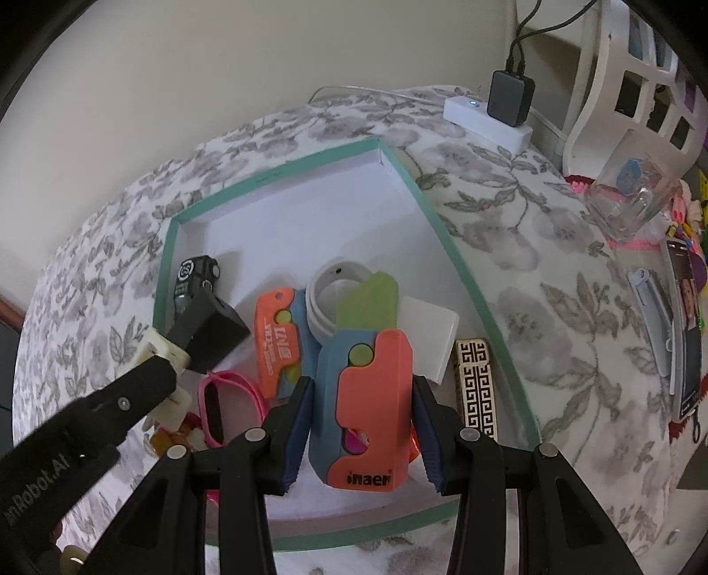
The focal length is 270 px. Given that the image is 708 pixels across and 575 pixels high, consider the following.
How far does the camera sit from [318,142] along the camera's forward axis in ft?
0.946

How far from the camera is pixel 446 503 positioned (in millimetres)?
116

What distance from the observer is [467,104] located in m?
0.255

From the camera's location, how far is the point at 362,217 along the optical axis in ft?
0.721

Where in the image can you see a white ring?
(328, 300)

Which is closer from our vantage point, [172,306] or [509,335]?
[509,335]

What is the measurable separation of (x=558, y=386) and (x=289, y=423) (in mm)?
172

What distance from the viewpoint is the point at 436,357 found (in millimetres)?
140

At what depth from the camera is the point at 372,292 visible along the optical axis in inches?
5.28

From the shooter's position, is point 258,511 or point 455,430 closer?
point 258,511

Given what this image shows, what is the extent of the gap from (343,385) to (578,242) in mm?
245

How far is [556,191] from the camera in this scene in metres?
0.216

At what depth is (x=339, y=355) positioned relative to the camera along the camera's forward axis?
0.117 meters

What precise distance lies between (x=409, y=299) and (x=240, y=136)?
391mm

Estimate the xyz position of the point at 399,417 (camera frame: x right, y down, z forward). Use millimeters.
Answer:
(16, 42, 101)

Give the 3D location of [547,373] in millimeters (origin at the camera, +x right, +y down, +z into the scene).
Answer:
(128, 42, 151)

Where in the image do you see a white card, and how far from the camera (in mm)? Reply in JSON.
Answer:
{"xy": [429, 336], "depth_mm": 145}

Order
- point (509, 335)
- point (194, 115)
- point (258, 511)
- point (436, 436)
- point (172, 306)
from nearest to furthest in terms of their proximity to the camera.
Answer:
point (258, 511)
point (436, 436)
point (509, 335)
point (172, 306)
point (194, 115)

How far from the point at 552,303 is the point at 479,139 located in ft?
0.744
